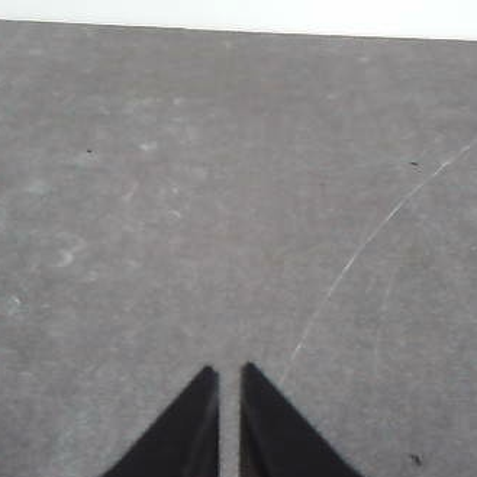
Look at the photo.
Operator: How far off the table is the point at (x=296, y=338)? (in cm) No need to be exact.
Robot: 0 centimetres
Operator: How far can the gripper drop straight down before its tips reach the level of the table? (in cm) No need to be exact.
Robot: 12 centimetres
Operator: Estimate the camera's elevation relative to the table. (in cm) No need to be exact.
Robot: 21 centimetres
